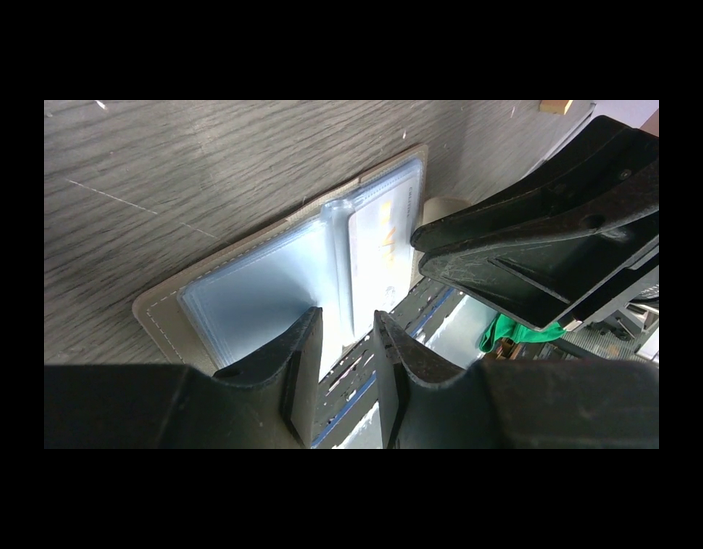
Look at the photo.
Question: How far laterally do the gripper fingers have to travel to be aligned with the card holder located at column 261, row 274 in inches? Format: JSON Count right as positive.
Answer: {"right_in": -1.3}

